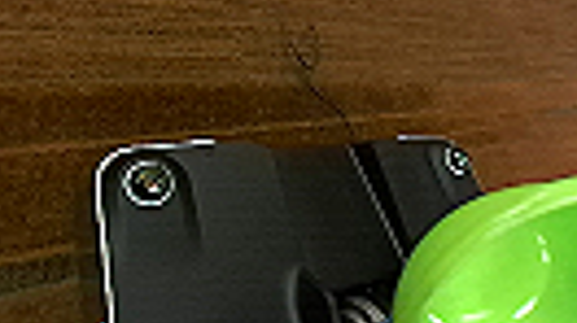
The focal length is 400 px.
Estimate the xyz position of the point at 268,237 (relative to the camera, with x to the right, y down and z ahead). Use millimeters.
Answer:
(-24, 98, 507)

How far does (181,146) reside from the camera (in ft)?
1.740

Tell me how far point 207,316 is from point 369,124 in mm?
752

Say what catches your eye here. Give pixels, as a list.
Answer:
- green bowl [570,285]

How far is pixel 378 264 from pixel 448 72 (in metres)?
0.952

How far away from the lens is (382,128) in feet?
3.568

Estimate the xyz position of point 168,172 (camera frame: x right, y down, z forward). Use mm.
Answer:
(-145, 14, 494)

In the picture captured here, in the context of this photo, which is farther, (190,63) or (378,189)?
(190,63)

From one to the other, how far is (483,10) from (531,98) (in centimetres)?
40.2

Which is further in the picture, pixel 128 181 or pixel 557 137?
pixel 557 137

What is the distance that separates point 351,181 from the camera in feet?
2.146

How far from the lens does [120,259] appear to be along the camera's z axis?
1.455 feet

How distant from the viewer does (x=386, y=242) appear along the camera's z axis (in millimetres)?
619

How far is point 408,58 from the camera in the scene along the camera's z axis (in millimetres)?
1248

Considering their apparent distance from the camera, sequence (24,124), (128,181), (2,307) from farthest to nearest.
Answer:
(24,124)
(2,307)
(128,181)

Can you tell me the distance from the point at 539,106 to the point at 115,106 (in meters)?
1.531

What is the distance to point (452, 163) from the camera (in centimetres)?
74.2

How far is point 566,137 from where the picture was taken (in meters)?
1.550
